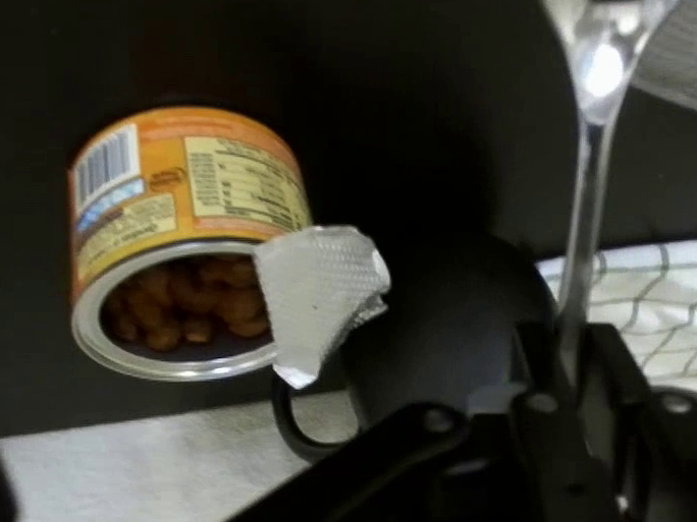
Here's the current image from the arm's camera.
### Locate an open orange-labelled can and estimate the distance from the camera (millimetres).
(186,177), 245 millimeters

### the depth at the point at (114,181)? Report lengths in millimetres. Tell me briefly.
Estimated at 251 millimeters.

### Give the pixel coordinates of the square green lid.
I don't see any square green lid in this image.

